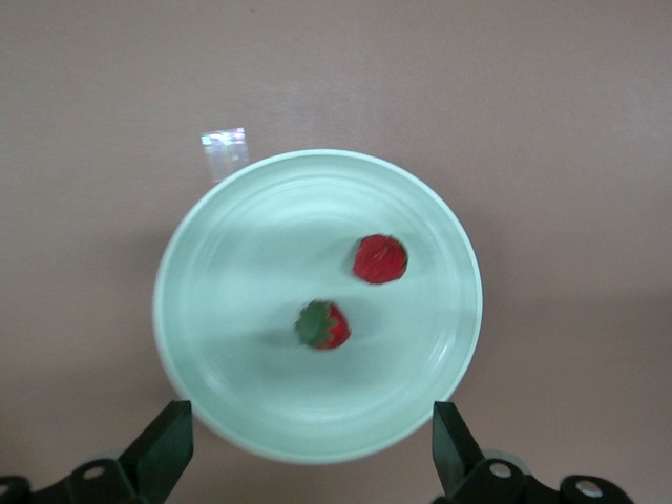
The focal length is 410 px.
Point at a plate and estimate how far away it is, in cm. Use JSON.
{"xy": [211, 410], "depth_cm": 25.1}
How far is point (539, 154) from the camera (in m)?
0.270
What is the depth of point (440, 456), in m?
0.137
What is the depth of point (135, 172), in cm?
24.3
